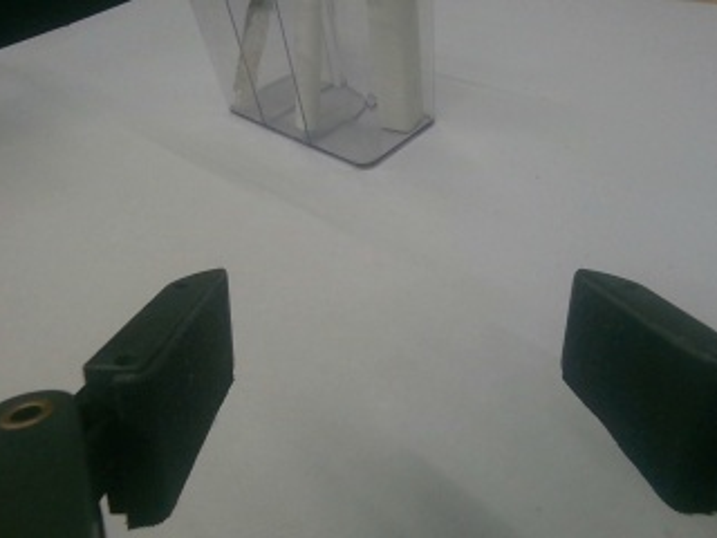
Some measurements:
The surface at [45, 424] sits 5.9 cm from the camera.
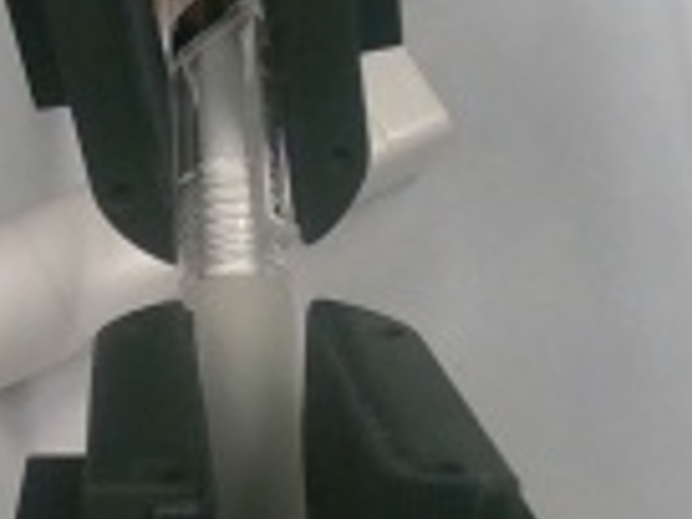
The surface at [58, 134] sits 19.8 cm from the camera.
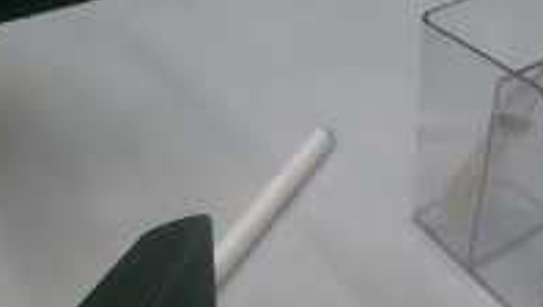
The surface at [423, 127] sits 24.0 cm from the camera.
